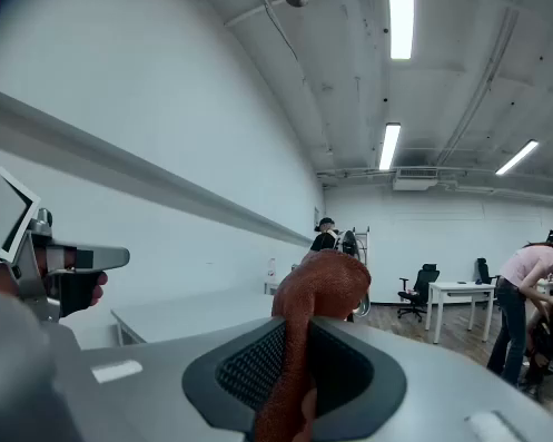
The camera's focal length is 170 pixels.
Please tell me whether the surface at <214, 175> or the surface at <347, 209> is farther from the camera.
surface at <347, 209>
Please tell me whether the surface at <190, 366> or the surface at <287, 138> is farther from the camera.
surface at <287, 138>
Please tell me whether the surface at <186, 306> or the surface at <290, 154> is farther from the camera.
surface at <290, 154>
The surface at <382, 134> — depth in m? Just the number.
2.32
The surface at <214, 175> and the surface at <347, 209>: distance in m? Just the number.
3.24
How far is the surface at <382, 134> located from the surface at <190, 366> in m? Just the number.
3.26
